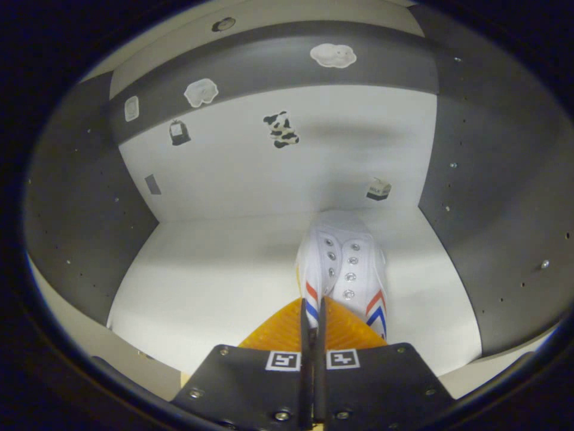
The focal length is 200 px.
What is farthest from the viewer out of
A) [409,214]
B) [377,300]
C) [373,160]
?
[409,214]

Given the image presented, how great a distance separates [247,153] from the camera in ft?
0.753

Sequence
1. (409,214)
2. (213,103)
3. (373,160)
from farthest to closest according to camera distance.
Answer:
(409,214) → (373,160) → (213,103)

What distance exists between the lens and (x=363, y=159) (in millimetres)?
219

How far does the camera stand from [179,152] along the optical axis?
0.232 m

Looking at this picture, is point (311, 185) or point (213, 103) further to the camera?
point (311, 185)

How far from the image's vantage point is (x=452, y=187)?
0.546 ft

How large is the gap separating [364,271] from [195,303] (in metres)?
0.195

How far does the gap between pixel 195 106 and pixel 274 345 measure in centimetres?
27.2

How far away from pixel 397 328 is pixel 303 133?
260 mm

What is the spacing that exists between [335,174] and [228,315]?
232 millimetres

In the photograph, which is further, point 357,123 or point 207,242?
point 207,242

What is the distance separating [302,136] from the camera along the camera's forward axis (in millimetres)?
207

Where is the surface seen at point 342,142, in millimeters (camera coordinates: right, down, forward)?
(64, -99, 207)

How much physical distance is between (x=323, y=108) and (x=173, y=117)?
0.193 metres

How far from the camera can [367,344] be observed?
0.070 metres

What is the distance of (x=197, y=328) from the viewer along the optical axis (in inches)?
6.37

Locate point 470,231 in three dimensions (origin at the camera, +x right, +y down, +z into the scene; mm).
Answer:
(199, 19, 137)

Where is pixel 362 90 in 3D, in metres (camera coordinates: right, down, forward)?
(0.076, -0.156, 0.156)

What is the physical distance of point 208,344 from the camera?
14.6 cm

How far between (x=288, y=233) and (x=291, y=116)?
171 millimetres

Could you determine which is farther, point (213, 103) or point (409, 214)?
point (409, 214)

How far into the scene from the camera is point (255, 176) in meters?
0.253
